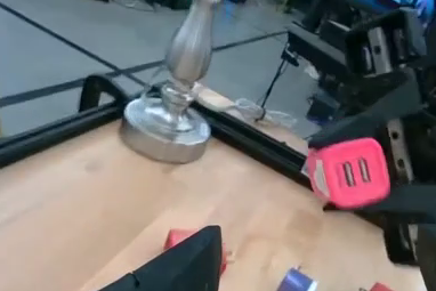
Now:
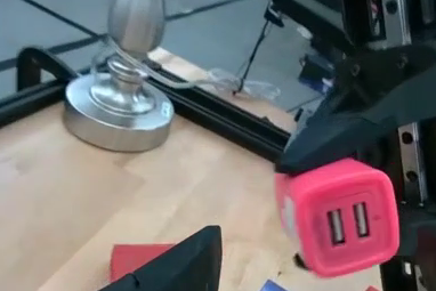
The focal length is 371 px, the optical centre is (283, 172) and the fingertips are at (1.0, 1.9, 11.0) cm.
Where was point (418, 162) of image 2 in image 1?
[404, 152]
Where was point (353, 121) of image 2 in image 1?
[356, 117]
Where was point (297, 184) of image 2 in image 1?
[322, 151]
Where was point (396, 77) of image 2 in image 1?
[382, 91]
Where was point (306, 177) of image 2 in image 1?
[328, 147]
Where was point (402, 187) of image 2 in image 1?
[395, 171]
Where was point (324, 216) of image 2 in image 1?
[341, 166]
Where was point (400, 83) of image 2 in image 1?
[384, 95]
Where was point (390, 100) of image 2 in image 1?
[379, 105]
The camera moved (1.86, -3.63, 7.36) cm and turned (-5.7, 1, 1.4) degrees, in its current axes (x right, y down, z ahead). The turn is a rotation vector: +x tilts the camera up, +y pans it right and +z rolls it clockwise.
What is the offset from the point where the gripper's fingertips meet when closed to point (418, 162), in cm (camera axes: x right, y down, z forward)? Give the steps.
Match in image 1: (404, 152)
Lens distortion: small
With the camera's turn undone = (404, 152) rotated by (5.7, -1, -1.4) degrees = (397, 112)
Shift in y = 112 - 162 = -50 px
Pixels from centre = 112 - 172 = -60 px
Depth = (focal length * move down - pixels from centre * move ahead) / shift = (371 * (-3.63) - (-60) * 7.36) / (-50) = (-1346.73 - (-441.6)) / (-50) = -905.13 / (-50) = 18.1 cm
Right of the camera = (x - centre x) * depth / focal length = (418 - 283) * 18.1 / 371 = 6.6 cm
Down from the camera = (y - centre y) * depth / focal length = (162 - 172) * 18.1 / 371 = -0.5 cm
Offset = (right, down, depth) - fingertips = (6.6, -0.5, 18.1) - (1.0, 1.9, 11.0) = (5.6, -2.4, 7.1) cm
Would the fingertips close on that exact spot? no
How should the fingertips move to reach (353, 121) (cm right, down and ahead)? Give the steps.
Match in image 1: (356, 117)
Lens distortion: small
With the camera's turn undone = (356, 117) rotated by (5.7, -1, -1.4) degrees = (349, 77)
Shift in y = 77 - 121 = -44 px
Pixels from centre = 77 - 172 = -95 px
Depth = (focal length * move down - pixels from centre * move ahead) / shift = (371 * (-3.63) - (-95) * 7.36) / (-44) = (-1346.73 - (-699.2)) / (-44) = -647.53 / (-44) = 14.7 cm
Right of the camera = (x - centre x) * depth / focal length = (353 - 283) * 14.7 / 371 = 2.8 cm
Down from the camera = (y - centre y) * depth / focal length = (121 - 172) * 14.7 / 371 = -2.0 cm
Offset = (right, down, depth) - fingertips = (2.8, -2.0, 14.7) - (1.0, 1.9, 11.0) = (1.8, -3.9, 3.7) cm
Would the fingertips close on that exact spot? no
